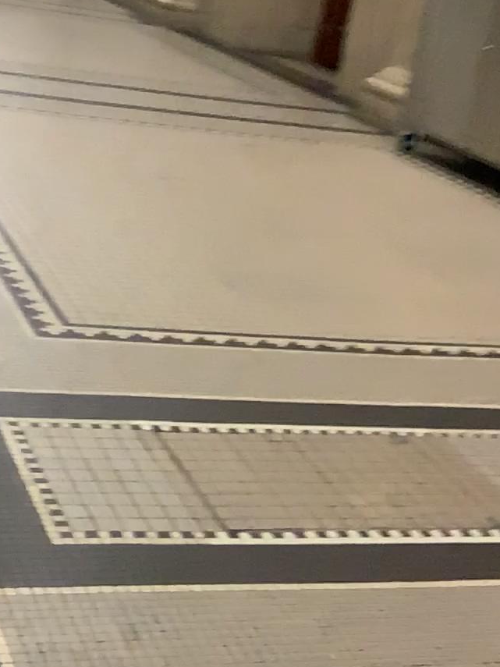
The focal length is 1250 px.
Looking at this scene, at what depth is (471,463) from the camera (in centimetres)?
247

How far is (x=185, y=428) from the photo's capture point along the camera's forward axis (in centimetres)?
238

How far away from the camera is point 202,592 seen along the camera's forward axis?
70.6 inches

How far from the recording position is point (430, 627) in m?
1.84

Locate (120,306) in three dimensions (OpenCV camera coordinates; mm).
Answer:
(-315, -67, 3024)

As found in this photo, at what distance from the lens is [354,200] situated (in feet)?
15.8

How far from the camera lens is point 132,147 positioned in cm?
488

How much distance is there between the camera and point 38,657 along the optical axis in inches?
61.3

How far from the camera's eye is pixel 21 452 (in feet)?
7.01

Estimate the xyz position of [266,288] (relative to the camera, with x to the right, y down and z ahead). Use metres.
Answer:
(0.04, -0.12, 3.42)

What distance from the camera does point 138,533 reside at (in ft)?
6.35
